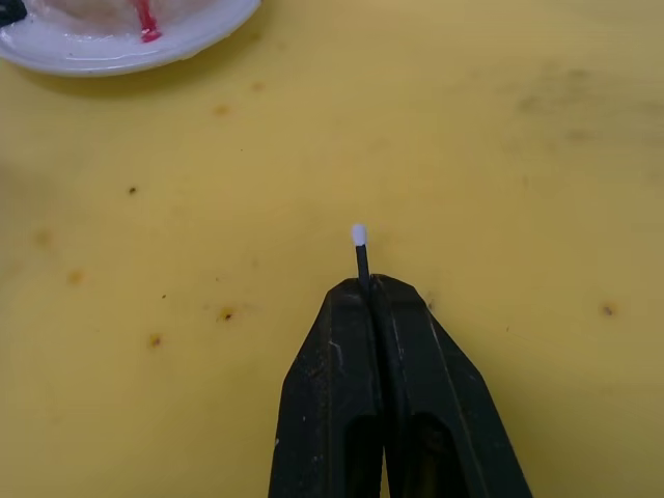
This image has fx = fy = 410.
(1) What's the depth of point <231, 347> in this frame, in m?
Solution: 0.106
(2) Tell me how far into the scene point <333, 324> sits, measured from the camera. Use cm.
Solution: 7.5
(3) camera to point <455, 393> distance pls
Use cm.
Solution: 6.3
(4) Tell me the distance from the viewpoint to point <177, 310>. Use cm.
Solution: 11.1
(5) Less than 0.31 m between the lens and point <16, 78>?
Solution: Yes
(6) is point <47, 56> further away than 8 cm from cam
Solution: Yes
